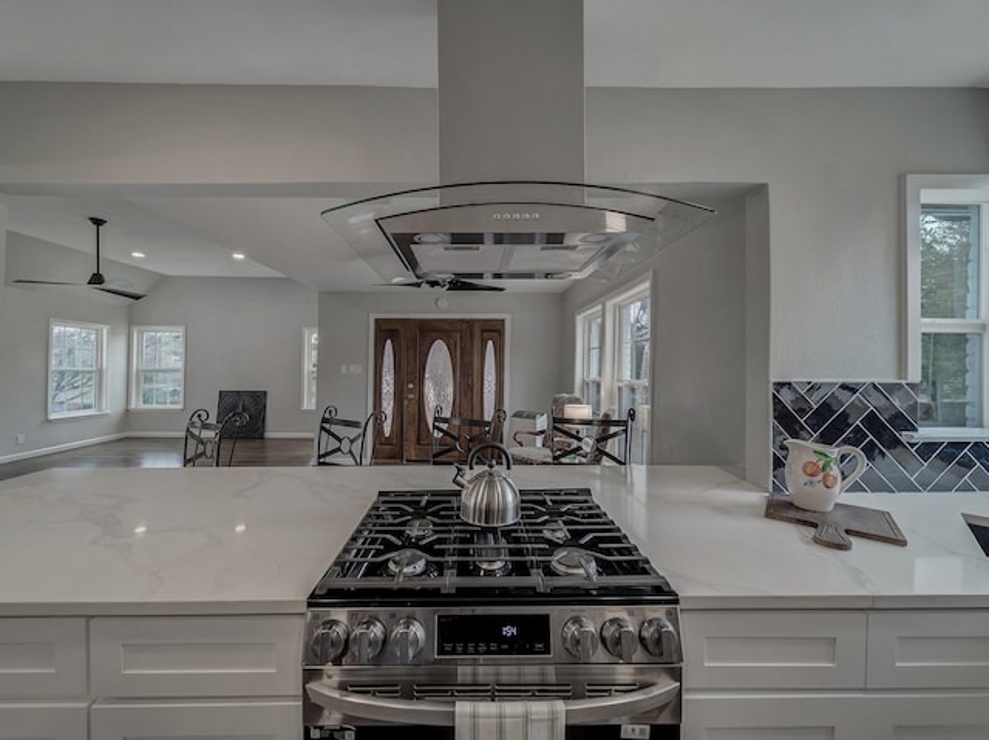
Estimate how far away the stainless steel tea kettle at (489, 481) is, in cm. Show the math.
Opposite edges: (486, 442), (486, 528)
Actual size ≈ 23.1 cm
Apparent size = 528 - 442 = 86 px
Focal length ≈ 460 px
Distance = focal length × actual size / apparent size = 460 × 23.1 / 86 = 123.6 cm
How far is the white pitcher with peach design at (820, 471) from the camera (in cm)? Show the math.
Opposite edges: (784, 466), (867, 466)
Actual size ≈ 26.0 cm
Apparent size = 867 - 784 = 83 px
Distance = focal length × actual size / apparent size = 460 × 26.0 / 83 = 144.1 cm
